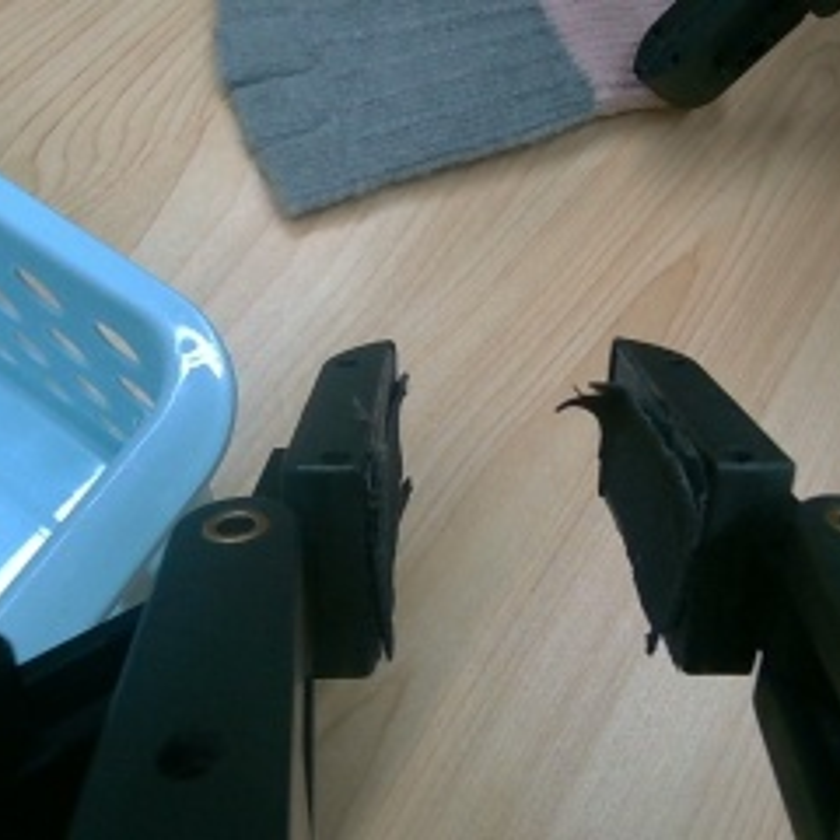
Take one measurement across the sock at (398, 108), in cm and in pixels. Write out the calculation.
Real size ≈ 12.8 cm
Edge pixels: (236, 108), (652, 108)
Size in the image = 652 − 236 = 416 px
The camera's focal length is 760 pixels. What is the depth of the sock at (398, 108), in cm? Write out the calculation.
Distance from the camera = focal length × real size / size in the image = 760 × 12.8 / 416 = 23.4 cm
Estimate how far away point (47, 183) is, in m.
0.202
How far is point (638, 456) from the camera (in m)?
0.096
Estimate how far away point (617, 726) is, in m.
0.164
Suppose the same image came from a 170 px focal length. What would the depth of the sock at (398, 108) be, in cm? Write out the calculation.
Distance from the camera = focal length × real size / size in the image = 170 × 12.8 / 416 = 5.2 cm
